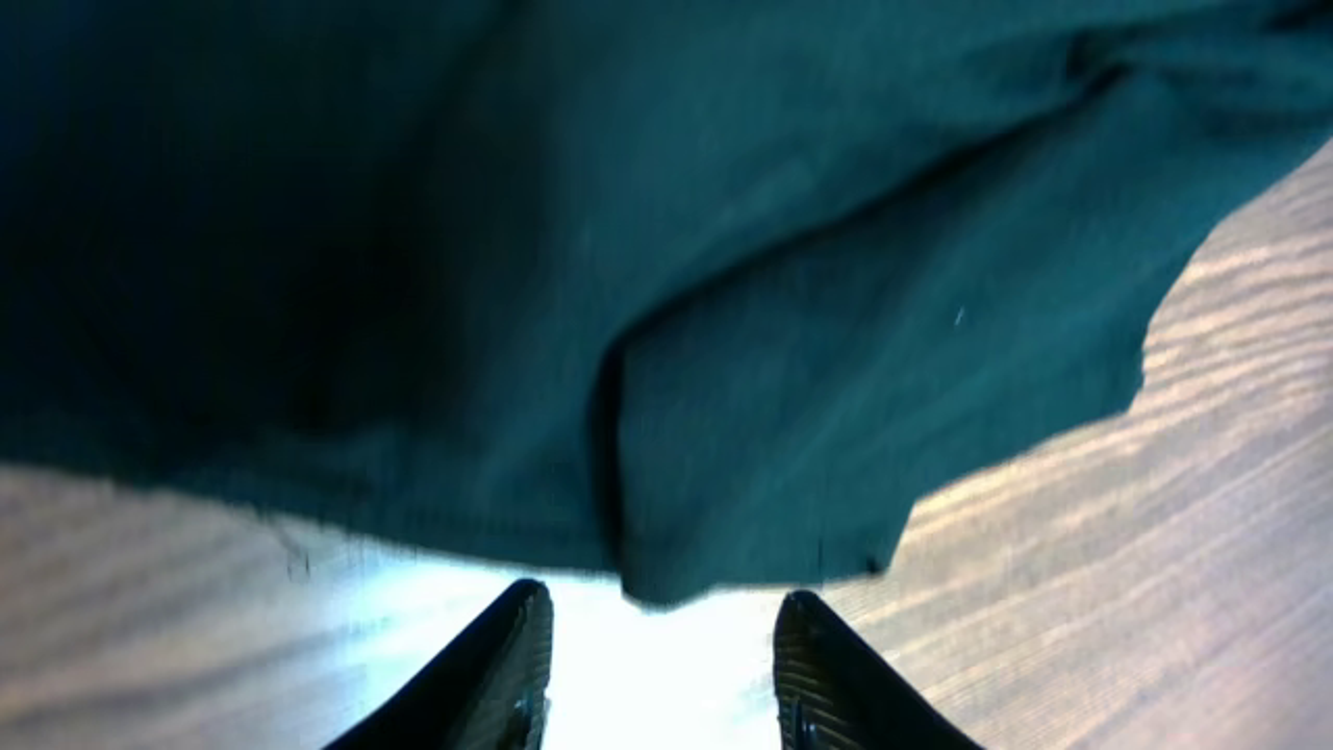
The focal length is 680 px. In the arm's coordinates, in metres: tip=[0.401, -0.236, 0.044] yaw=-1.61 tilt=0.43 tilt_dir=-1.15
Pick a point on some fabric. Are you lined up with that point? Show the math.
Fabric: pixel (594, 284)
Where the gripper would land: (582, 491)
Error right in the picture ≈ 0.002 m
Error up in the picture ≈ 0.041 m
Picture right, in the arm's axes = (cos(yaw), sin(yaw)) = (cos(-1.61), sin(-1.61)) = (-0.039, -0.999)
Picture up, in the arm's axes = (-sin(yaw), cos(yaw)) = (0.999, -0.039)
Move = error right · picture right + error up · picture up = 0.002 · (-0.039, -0.999) + 0.041 · (0.999, -0.039) = (0.041, -0.004) m
Target = tip + move = (0.401, -0.236) + (0.041, -0.004) = (0.442, -0.240) m
Distance to move = √(0.041² + (-0.004)²) = 0.041 m
Lined up (within 0.02 m)? 0.041 ≥ 0.02, so no
